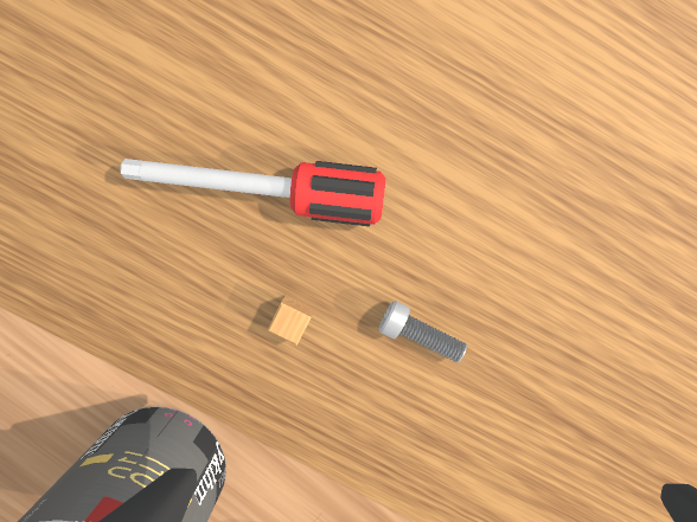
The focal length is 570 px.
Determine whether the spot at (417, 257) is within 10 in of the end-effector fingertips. Yes
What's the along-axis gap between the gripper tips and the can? 5.0 in
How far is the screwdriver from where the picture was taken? 10.5 in
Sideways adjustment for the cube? Left 2.1 in
